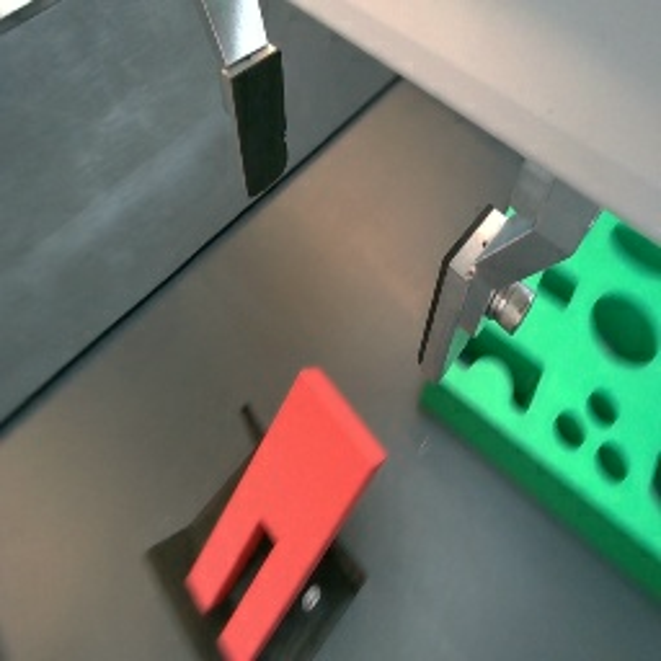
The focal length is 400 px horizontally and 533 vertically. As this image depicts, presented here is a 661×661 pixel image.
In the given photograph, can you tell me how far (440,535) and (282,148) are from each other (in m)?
0.269

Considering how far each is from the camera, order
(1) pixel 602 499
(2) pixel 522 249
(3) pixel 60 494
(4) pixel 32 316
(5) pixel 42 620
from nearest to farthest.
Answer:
1. (2) pixel 522 249
2. (1) pixel 602 499
3. (5) pixel 42 620
4. (3) pixel 60 494
5. (4) pixel 32 316

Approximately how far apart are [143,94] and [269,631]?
1.223 feet

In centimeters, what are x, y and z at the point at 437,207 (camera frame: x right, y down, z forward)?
(12.8, -10.2, 44.8)

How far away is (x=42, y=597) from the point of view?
0.310 meters

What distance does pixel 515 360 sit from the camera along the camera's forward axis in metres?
0.339

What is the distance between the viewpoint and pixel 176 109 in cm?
40.4

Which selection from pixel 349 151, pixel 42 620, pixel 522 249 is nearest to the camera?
pixel 522 249

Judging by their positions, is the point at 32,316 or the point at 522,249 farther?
the point at 32,316

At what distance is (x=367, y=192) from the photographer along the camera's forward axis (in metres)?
0.458

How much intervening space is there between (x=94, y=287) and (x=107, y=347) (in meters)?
0.044

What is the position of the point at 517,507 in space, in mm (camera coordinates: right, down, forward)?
(161, 110, 330)

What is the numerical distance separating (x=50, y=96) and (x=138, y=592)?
329 mm

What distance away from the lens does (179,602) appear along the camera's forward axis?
10.88 inches

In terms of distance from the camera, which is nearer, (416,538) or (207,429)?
(416,538)

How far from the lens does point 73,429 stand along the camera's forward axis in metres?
0.359

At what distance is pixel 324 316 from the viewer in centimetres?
39.9

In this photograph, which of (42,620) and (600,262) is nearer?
(42,620)

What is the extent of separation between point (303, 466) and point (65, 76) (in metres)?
0.341

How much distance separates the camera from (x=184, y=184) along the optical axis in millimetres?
411

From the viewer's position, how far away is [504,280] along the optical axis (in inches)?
4.00

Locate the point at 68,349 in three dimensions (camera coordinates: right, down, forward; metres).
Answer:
(-0.238, 0.014, 0.374)

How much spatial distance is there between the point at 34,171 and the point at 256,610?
1.105 ft
